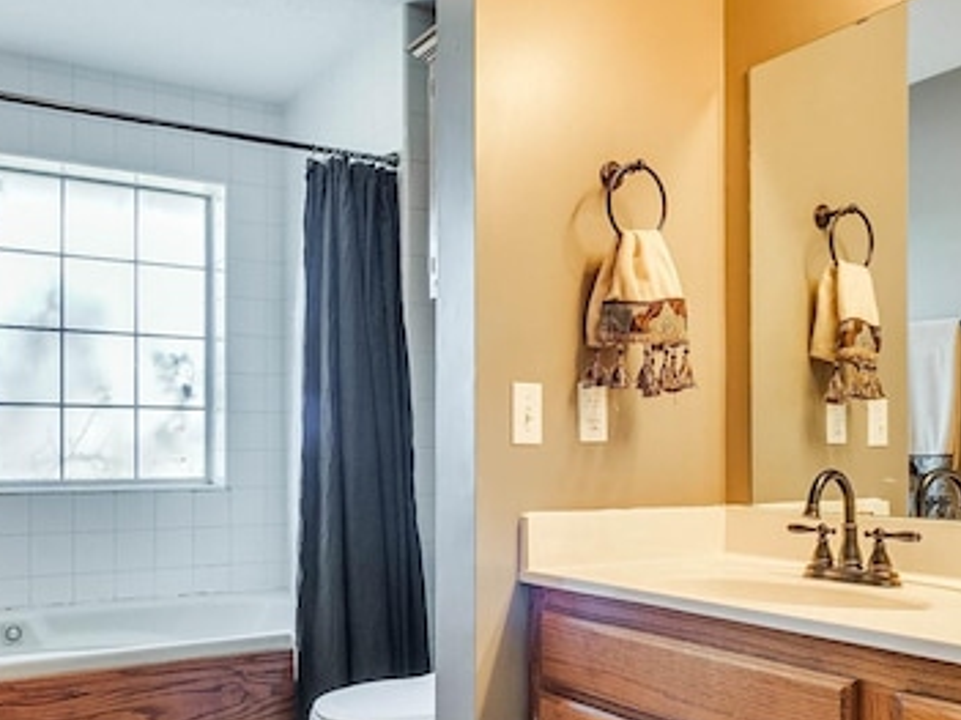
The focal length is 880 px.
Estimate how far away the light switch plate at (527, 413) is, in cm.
167.4
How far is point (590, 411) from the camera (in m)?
1.746
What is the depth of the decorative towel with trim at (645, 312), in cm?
167.8
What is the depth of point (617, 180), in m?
1.757
